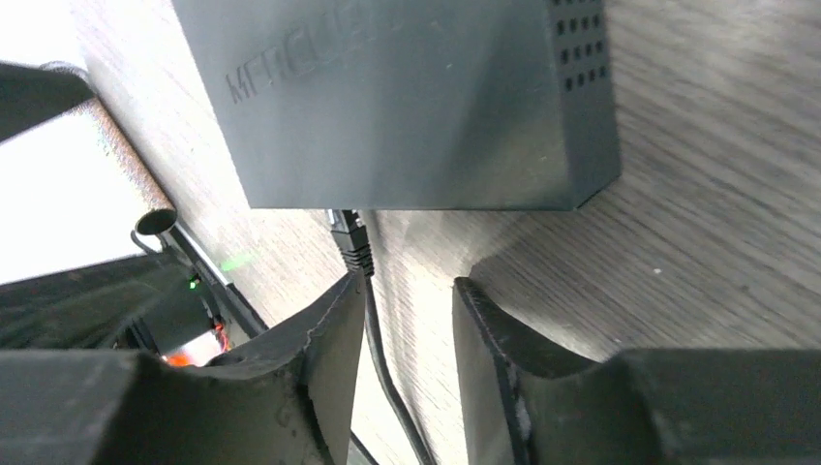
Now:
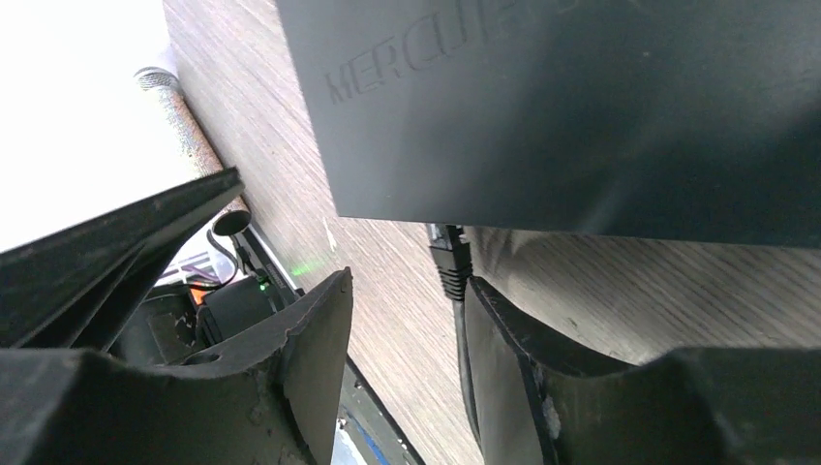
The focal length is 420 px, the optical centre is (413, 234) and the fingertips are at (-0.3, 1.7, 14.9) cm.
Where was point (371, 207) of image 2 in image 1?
[276, 197]
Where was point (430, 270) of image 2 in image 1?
[337, 253]
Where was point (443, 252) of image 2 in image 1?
[342, 235]
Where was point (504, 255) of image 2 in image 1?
[398, 235]
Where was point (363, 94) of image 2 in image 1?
[259, 94]
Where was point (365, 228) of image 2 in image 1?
[282, 219]
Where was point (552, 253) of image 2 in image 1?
[432, 230]
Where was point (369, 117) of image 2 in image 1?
[266, 115]
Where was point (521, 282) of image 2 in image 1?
[413, 258]
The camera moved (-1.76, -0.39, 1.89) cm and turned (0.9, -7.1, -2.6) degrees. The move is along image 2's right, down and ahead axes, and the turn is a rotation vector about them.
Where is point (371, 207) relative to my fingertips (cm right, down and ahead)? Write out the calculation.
Same point in image 1: (276, 197)
Lens distortion: small
With the camera's turn undone = (276, 197) rotated by (-0.9, 7.1, 2.6) degrees = (333, 200)
Shift in x = 333 - 371 = -38 px
Pixels from centre = 333 - 413 = -80 px
Depth = (focal length * move right - pixels from centre * move ahead) / shift = (420 * (-1.76) - (-80) * 1.89) / (-38) = (-739.2 - (-151.2)) / (-38) = -588 / (-38) = 15.5 cm
Right of the camera = (x - centre x) * depth / focal length = (371 - 413) * 15.5 / 420 = -1.6 cm
Down from the camera = (y - centre y) * depth / focal length = (207 - 234) * 15.5 / 420 = -1.0 cm
Offset = (right, down, depth) - fingertips = (-1.6, -1.0, 15.5) - (-0.3, 1.7, 14.9) = (-1.3, -2.7, 0.6) cm
Is that point where the fingertips would close? no
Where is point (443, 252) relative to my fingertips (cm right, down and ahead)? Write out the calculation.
Same point in image 1: (342, 235)
Lens distortion: small
With the camera's turn undone = (342, 235) rotated by (-0.9, 7.1, 2.6) degrees = (395, 240)
Shift in x = 395 - 443 = -48 px
Pixels from centre = 395 - 413 = -18 px
Depth = (focal length * move right - pixels from centre * move ahead) / shift = (420 * (-1.76) - (-18) * 1.89) / (-48) = (-739.2 - (-34.02)) / (-48) = -705.18 / (-48) = 14.7 cm
Right of the camera = (x - centre x) * depth / focal length = (443 - 413) * 14.7 / 420 = 1.1 cm
Down from the camera = (y - centre y) * depth / focal length = (252 - 234) * 14.7 / 420 = 0.6 cm
Offset = (right, down, depth) - fingertips = (1.1, 0.6, 14.7) - (-0.3, 1.7, 14.9) = (1.4, -1.1, -0.2) cm
Is that point where the fingertips would close? maybe
